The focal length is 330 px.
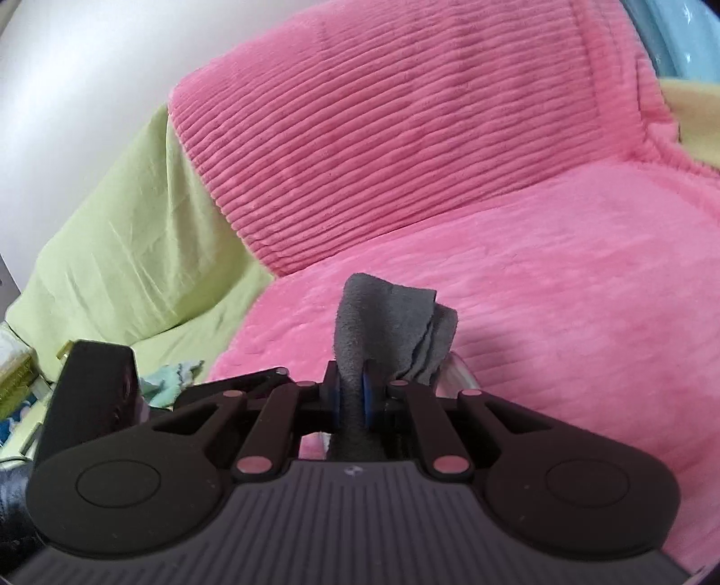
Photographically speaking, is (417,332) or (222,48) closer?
(417,332)

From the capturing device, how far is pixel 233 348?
0.47 meters

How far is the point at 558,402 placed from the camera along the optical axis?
0.18m

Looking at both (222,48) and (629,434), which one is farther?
(222,48)

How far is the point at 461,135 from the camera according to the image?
1.407 feet

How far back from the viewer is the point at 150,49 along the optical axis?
1.709ft

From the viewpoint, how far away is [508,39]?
336 millimetres

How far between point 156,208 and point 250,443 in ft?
2.26

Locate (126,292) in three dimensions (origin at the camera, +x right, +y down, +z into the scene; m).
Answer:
(-0.582, -0.003, 0.697)

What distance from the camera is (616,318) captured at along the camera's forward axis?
0.679ft

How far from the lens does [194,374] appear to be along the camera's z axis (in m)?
0.52

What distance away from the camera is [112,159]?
0.64 m

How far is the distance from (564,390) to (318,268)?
44.7cm

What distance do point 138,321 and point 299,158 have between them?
23.90 inches

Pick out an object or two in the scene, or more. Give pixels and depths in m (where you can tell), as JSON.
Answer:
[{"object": "green sheet", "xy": [117, 260], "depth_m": 0.656}, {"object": "jar", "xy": [459, 369]}, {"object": "grey cloth", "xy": [392, 324], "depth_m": 0.158}]

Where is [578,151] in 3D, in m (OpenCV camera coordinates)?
(0.327, -0.211, 0.387)

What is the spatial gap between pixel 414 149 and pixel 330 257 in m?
0.23

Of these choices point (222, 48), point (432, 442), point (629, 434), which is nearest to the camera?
point (432, 442)
